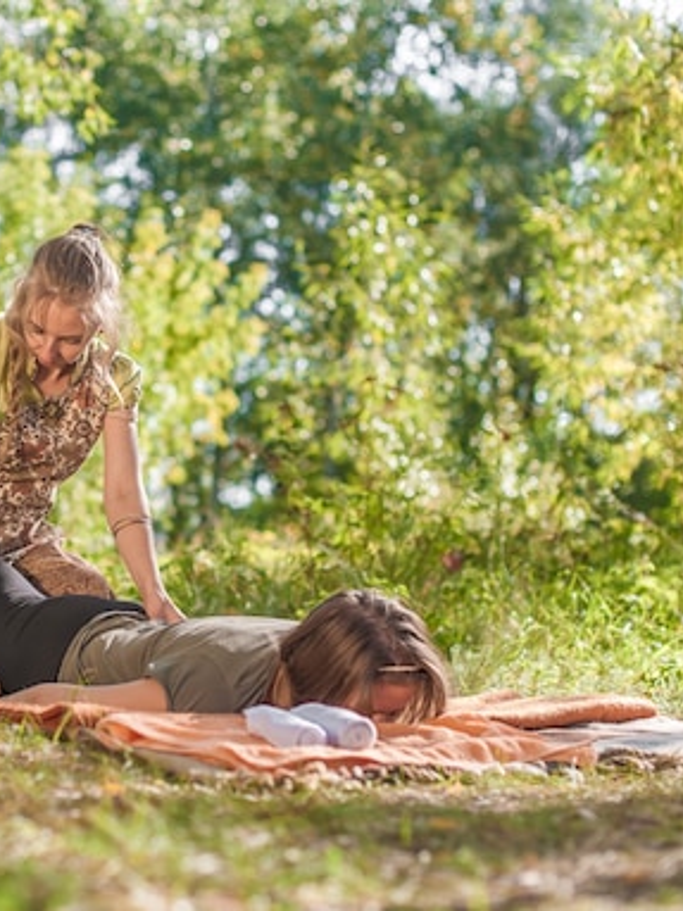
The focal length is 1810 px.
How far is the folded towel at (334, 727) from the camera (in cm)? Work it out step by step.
Opposite edges: (291, 713), (378, 731)
Actual span ≈ 18.8 cm
Span in pixels = sqrt((378 - 291)^2 + (731 - 713)^2) = 89 px
Distance = focal length * actual span / span in pixels = 1810 * 18.8 / 89 = 382.3 cm
